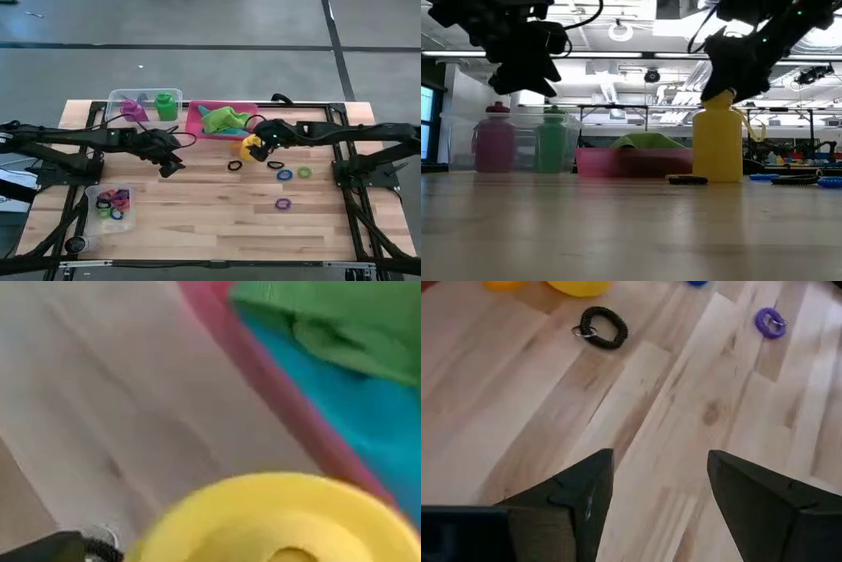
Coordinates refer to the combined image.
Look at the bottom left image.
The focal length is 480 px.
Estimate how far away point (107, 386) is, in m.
0.27
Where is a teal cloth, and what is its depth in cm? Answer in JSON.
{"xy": [383, 450], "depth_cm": 24.6}
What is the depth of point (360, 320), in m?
0.24
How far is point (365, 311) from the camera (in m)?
0.24
